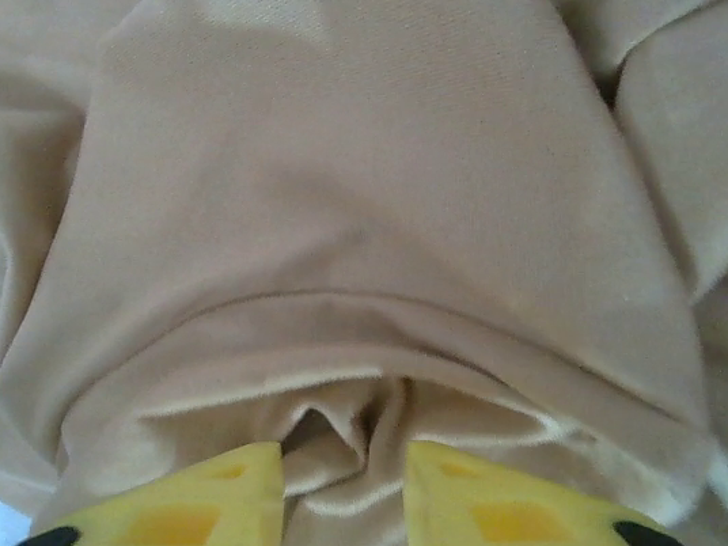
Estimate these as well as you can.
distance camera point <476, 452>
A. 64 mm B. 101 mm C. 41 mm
B.
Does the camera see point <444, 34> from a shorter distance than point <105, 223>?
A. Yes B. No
A.
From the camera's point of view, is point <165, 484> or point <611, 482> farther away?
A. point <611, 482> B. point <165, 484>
A.
